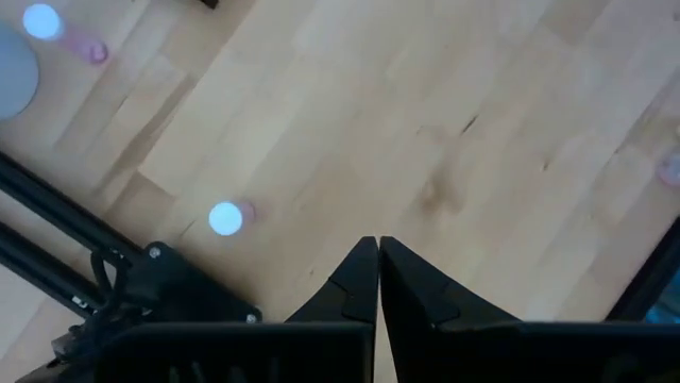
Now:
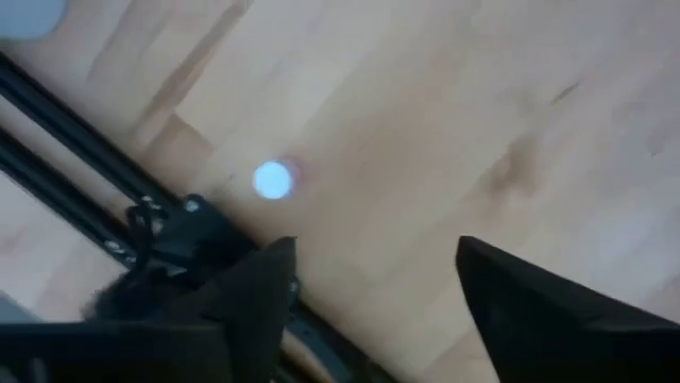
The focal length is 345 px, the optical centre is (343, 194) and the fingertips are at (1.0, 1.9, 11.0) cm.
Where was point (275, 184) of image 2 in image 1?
[229, 221]
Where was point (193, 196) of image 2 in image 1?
[156, 243]
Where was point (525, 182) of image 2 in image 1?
[450, 202]
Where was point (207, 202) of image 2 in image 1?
[170, 248]
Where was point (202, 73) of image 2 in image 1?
[161, 136]
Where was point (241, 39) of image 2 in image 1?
[195, 106]
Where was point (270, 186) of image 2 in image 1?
[224, 223]
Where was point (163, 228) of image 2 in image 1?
[128, 275]
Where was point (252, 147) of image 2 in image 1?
[208, 194]
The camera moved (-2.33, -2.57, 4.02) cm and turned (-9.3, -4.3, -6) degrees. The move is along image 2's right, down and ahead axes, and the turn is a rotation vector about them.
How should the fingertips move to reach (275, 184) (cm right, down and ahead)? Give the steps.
In image 1: (229, 221)
Lens distortion: small
Corrected for the turn = (229, 221) rotated by (9.3, 4.3, 6) degrees = (258, 154)
Shift in y = 154 - 184 = -30 px
Pixels from centre = 154 - 194 = -40 px
Depth = (focal length * move down - pixels from centre * move ahead) / shift = (345 * (-2.57) - (-40) * 4.02) / (-30) = (-886.65 - (-160.8)) / (-30) = -725.85 / (-30) = 24.2 cm
Right of the camera = (x - centre x) * depth / focal length = (275 - 343) * 24.2 / 345 = -4.8 cm
Down from the camera = (y - centre y) * depth / focal length = (184 - 194) * 24.2 / 345 = -0.7 cm
Offset = (right, down, depth) - fingertips = (-4.8, -0.7, 24.2) - (1.0, 1.9, 11.0) = (-5.8, -2.6, 13.2) cm
Is that point where the fingertips would close? no
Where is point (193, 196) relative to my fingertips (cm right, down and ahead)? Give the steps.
In image 1: (156, 243)
Lens distortion: small
Corrected for the turn = (156, 243) rotated by (9.3, 4.3, 6) degrees = (188, 168)
Shift in y = 168 - 196 = -28 px
Pixels from centre = 168 - 194 = -26 px
Depth = (focal length * move down - pixels from centre * move ahead) / shift = (345 * (-2.57) - (-26) * 4.02) / (-28) = (-886.65 - (-104.52)) / (-28) = -782.13 / (-28) = 27.9 cm
Right of the camera = (x - centre x) * depth / focal length = (193 - 343) * 27.9 / 345 = -12.1 cm
Down from the camera = (y - centre y) * depth / focal length = (196 - 194) * 27.9 / 345 = 0.2 cm
Offset = (right, down, depth) - fingertips = (-12.1, 0.2, 27.9) - (1.0, 1.9, 11.0) = (-13.1, -1.7, 16.9) cm
Is that point where the fingertips would close? no
